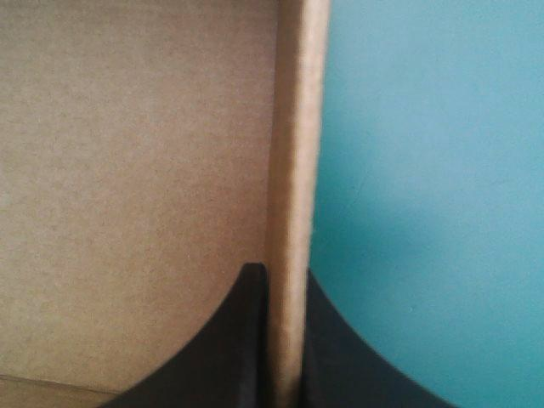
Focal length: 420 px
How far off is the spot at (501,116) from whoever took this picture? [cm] approximately 16.2 cm
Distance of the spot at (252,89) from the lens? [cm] approximately 15.4 cm
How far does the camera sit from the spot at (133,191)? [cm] approximately 16.5 cm
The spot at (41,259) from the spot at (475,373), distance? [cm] approximately 18.1 cm
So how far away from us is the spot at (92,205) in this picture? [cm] approximately 16.7 cm
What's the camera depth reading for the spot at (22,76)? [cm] approximately 16.0 cm
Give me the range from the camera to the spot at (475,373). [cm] approximately 17.0 cm
